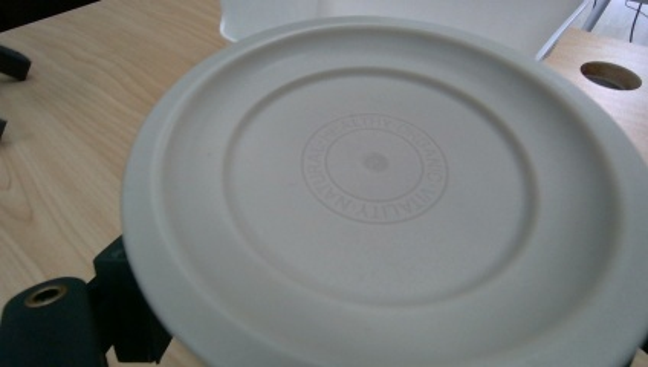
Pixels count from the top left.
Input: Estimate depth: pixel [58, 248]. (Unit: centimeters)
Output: 19.6 cm
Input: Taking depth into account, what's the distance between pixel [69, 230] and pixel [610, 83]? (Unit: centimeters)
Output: 47.6 cm
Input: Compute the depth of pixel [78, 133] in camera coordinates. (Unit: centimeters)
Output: 26.5 cm
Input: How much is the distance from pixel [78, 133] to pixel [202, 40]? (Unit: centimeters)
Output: 16.3 cm
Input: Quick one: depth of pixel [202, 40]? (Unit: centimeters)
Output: 36.0 cm
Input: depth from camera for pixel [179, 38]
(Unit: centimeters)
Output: 36.2 cm
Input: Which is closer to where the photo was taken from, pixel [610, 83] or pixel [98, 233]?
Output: Pixel [98, 233]
